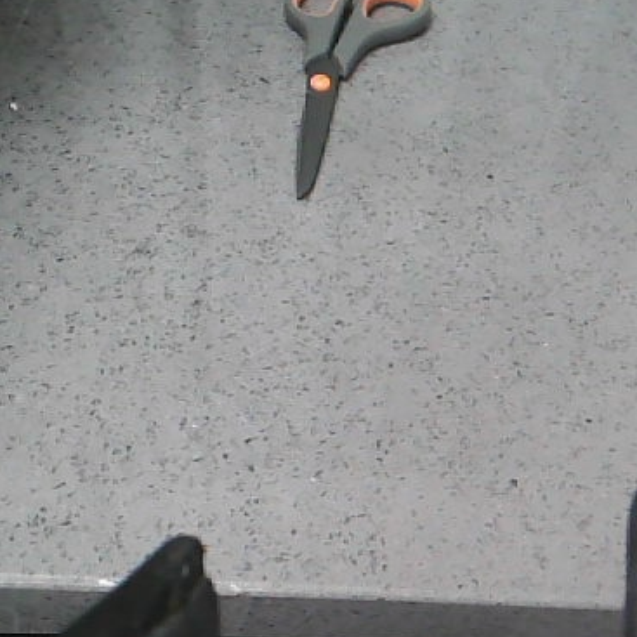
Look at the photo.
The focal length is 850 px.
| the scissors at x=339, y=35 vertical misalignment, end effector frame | up by 71 mm |
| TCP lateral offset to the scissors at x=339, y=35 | left by 44 mm |
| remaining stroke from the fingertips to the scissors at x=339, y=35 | 397 mm |
